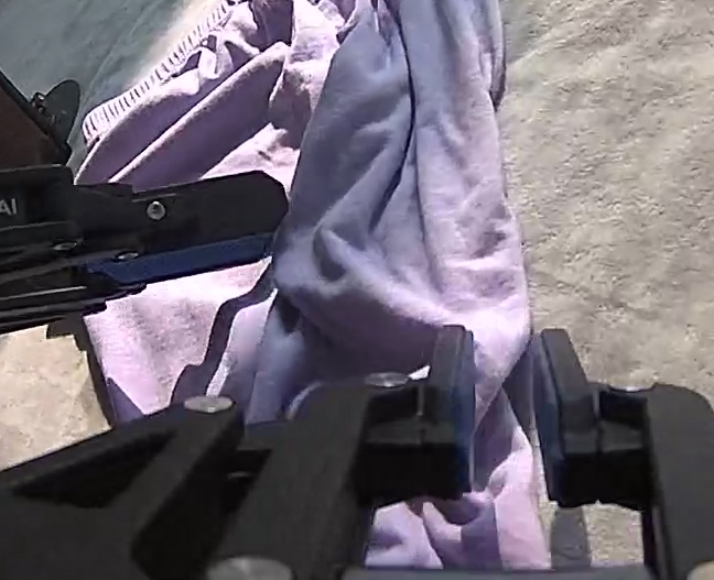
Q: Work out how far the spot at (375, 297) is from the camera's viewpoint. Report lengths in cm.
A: About 18.9 centimeters.
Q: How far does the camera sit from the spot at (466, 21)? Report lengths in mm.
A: The spot at (466, 21) sits about 249 millimeters away.
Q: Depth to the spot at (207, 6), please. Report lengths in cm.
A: About 41.7 centimeters from the camera.
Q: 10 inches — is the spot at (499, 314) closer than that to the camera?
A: yes
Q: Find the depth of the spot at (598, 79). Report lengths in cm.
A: I'd estimate 21.1 centimeters.
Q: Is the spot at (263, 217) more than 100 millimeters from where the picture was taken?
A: yes
